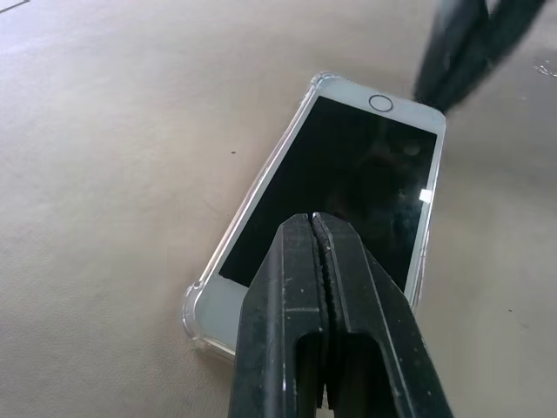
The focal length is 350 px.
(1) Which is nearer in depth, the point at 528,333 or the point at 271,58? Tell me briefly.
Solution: It's the point at 528,333.
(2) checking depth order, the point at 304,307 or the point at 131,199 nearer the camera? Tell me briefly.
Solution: Should be the point at 304,307.
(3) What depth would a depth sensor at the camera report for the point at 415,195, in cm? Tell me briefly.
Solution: The depth is 12.1 cm.
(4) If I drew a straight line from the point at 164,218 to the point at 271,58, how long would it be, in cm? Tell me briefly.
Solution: Roughly 10.3 cm in a straight line.
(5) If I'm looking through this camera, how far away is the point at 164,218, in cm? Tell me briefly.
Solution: Estimated at 11.5 cm.
